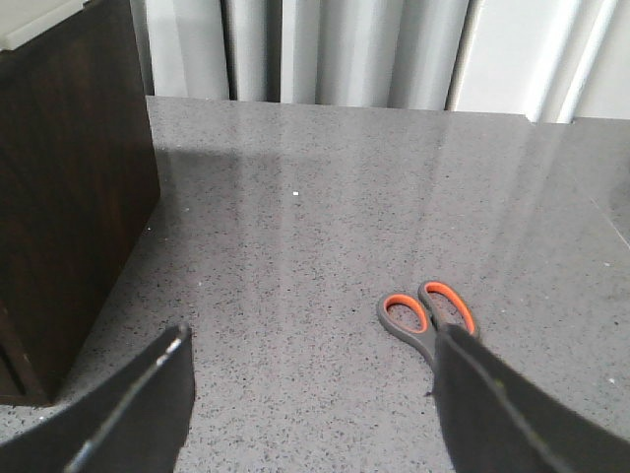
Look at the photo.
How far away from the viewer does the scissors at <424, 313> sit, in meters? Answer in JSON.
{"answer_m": 0.395}
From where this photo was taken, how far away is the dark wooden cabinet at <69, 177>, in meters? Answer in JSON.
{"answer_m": 0.322}
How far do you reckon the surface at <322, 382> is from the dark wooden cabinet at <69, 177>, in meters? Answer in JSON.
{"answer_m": 0.224}
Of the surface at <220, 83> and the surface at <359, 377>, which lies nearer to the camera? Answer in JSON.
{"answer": "surface at <359, 377>"}
